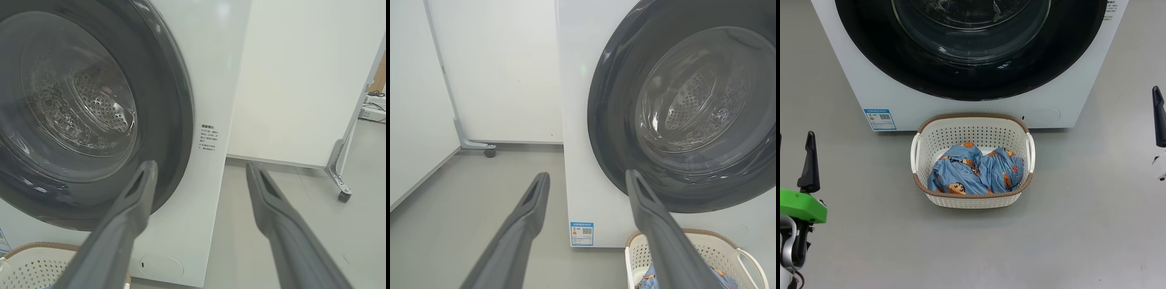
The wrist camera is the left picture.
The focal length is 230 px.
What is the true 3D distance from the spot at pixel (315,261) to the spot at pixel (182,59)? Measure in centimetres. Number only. 31.9
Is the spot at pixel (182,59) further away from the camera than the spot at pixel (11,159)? No.
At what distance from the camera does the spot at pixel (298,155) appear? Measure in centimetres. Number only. 111.7
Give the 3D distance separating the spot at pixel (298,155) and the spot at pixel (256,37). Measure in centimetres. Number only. 57.5
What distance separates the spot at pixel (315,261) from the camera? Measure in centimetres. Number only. 6.2
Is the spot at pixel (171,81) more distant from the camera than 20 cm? Yes.
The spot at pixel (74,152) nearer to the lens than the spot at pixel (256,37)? Yes.
